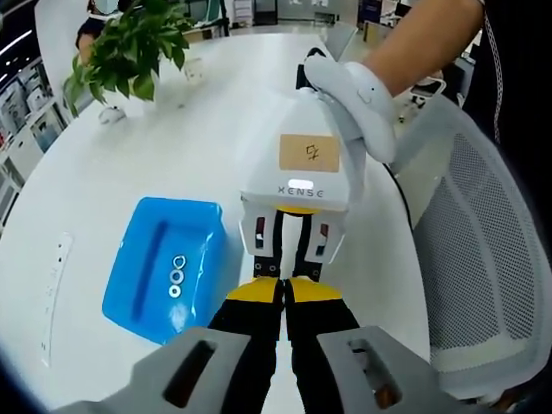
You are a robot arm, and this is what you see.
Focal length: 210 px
> I'd like to know the width of the tan sticker. I need it in cm.
1.5 cm
> what length is the tan sticker
(a) 4.5 cm
(b) 2.5 cm
b
